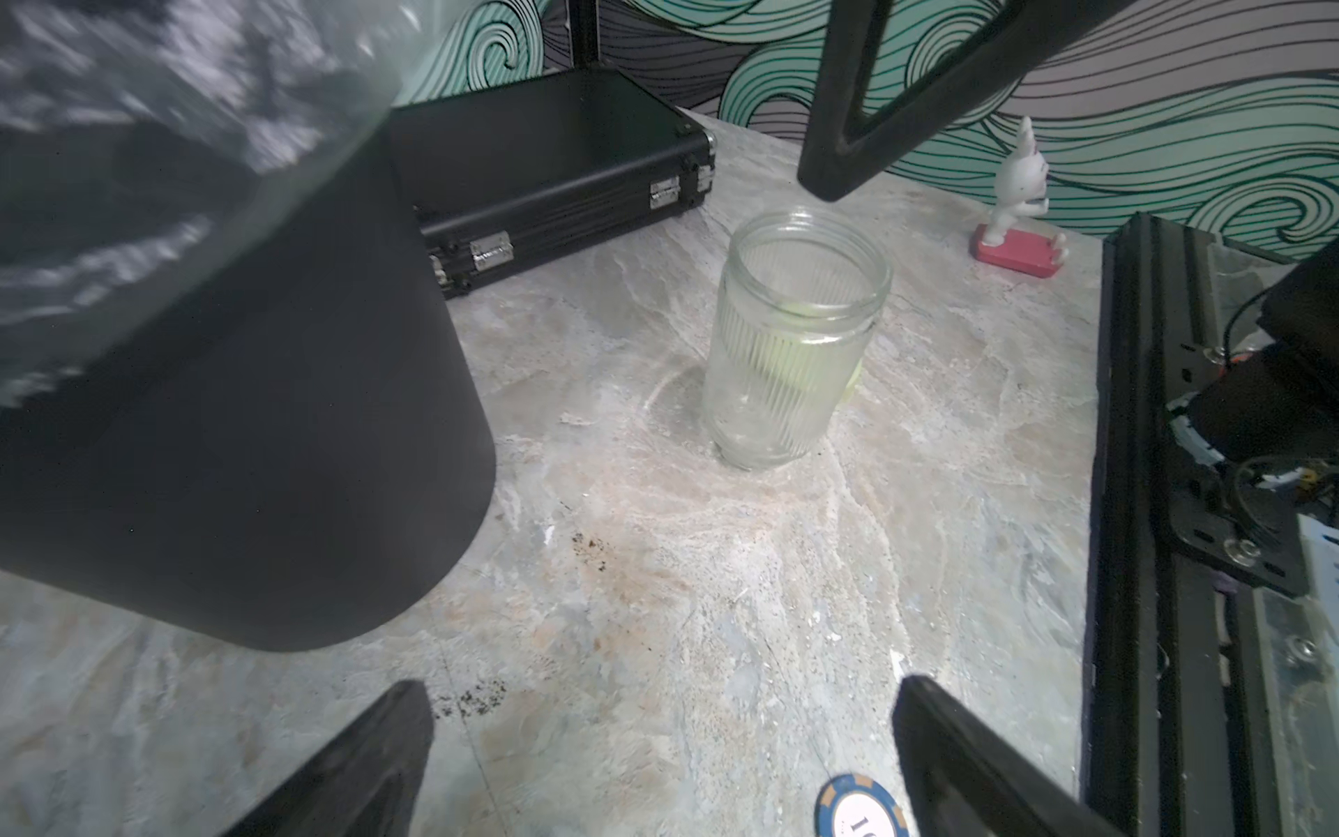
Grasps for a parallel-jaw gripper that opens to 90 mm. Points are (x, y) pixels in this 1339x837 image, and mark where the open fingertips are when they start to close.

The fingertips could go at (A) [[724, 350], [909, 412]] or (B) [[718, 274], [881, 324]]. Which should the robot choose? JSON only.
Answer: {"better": "B", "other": "slips"}

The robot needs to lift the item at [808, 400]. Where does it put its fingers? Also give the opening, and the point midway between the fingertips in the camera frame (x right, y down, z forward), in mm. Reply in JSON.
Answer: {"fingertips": [[714, 289], [877, 338]], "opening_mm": 90, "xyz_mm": [71, -58, 254]}

